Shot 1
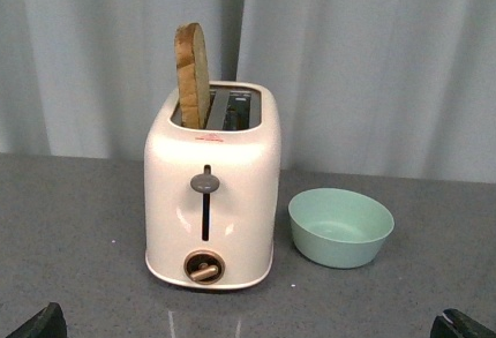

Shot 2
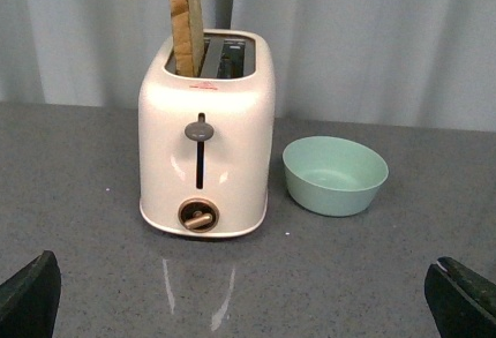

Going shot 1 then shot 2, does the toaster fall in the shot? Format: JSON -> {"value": "no"}
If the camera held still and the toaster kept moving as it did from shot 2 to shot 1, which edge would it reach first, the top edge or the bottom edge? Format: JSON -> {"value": "the bottom edge"}
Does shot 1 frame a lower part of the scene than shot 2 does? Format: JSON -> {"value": "no"}
